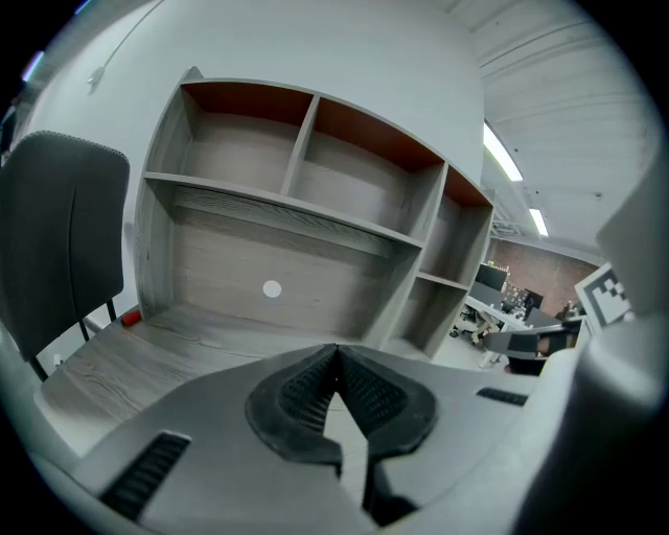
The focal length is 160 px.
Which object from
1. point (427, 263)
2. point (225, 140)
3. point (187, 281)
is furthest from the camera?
point (427, 263)

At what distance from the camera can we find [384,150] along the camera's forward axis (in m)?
0.34

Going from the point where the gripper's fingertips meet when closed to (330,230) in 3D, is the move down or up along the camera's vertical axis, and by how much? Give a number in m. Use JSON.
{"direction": "up", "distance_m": 0.147}

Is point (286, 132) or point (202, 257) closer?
point (286, 132)

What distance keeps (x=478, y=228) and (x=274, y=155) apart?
25.02 inches

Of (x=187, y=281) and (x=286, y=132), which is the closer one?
(x=286, y=132)

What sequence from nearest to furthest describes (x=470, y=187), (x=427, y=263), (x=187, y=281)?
(x=470, y=187), (x=187, y=281), (x=427, y=263)

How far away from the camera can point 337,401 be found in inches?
10.30

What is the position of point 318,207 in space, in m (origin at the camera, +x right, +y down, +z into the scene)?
(-0.027, -0.103, 0.259)

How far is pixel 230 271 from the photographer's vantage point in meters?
0.38

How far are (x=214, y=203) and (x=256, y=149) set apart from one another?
16.5 cm

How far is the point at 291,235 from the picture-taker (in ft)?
1.28

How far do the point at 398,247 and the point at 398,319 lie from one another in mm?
285

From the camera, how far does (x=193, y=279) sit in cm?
36.2

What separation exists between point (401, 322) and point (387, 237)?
0.35 metres

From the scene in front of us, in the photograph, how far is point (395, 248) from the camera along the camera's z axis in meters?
0.42

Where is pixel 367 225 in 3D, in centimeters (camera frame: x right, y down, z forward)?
(6.2, -7.9, 28.5)

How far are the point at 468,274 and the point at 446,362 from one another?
201.7 centimetres

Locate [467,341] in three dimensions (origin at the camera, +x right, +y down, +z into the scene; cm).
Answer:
(248.1, 136.7, 225.6)

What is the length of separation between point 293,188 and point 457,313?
0.59m

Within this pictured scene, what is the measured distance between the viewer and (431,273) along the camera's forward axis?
510mm

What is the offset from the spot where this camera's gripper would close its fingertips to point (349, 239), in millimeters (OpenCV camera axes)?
(33, -127, 297)

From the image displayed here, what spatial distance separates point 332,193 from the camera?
37.8cm

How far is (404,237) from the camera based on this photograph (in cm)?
30.7

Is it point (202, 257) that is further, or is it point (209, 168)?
point (202, 257)

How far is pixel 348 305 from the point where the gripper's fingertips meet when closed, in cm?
37.8

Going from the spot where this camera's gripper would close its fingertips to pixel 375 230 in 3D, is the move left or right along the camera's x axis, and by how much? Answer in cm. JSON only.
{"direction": "right", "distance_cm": 7.2}
